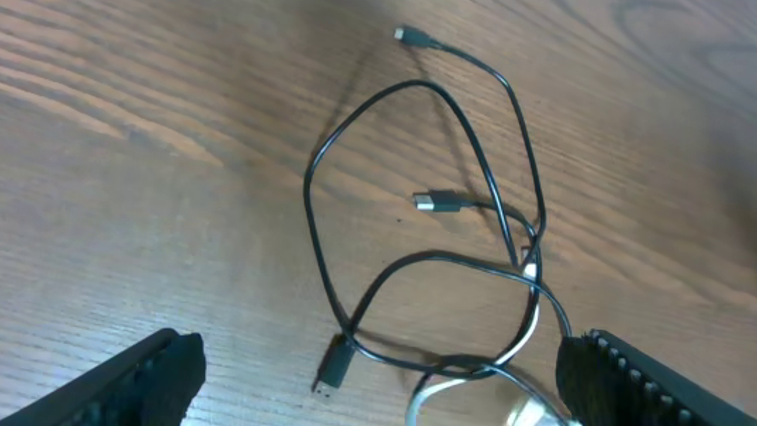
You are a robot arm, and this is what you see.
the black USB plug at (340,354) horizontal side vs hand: left
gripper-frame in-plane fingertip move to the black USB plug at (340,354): 0.03 meters to the left; 0.16 meters down
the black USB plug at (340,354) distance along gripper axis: 0.16 meters
